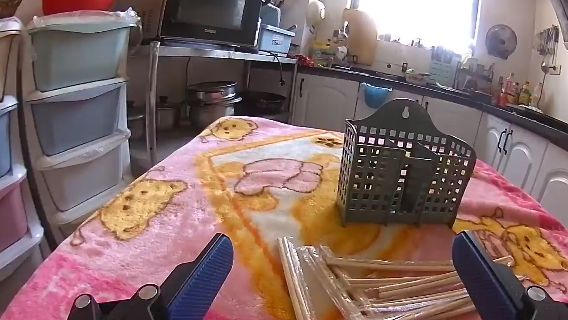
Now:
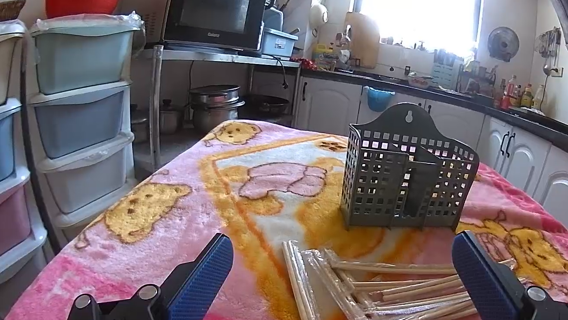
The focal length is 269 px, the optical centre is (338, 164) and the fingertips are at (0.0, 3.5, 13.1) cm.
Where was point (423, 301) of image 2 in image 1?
[419, 298]
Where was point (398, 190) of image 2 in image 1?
[394, 187]
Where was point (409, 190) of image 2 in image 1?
[406, 187]
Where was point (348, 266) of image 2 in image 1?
[344, 263]
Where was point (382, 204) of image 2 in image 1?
[378, 200]
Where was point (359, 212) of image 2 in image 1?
[355, 208]
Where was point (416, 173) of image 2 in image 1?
[412, 170]
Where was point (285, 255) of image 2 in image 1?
[280, 252]
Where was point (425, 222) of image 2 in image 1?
[422, 218]
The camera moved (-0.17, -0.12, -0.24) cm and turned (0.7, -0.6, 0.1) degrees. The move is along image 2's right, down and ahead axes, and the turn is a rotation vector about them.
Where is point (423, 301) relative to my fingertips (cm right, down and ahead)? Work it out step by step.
Match in image 1: (419, 298)
Lens distortion: too large to triangulate
Depth by eye ≈ 22.2 cm
Right of the camera ≈ 8.1 cm
Down from the camera ≈ 12.9 cm
From the fingertips = (right, down, depth) - fingertips = (8.1, 12.9, 22.2) - (0.0, 3.5, 13.1) = (8.1, 9.4, 9.1) cm
Is that point where the fingertips would close? no
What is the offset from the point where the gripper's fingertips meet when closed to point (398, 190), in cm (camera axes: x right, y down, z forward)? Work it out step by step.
Match in image 1: (394, 187)
Lens distortion: small
Corrected for the turn = (394, 187) rotated by (-0.7, 0.6, -0.1) degrees = (397, 190)
Disparity in x = 397 - 398 = -1 px, too small to triangulate
Depth by eye ≈ 33.0 cm
Right of the camera ≈ 7.5 cm
Down from the camera ≈ 3.3 cm
From the fingertips = (right, down, depth) - fingertips = (7.5, 3.3, 33.0) - (0.0, 3.5, 13.1) = (7.5, -0.2, 19.9) cm
Is that point where the fingertips would close? no
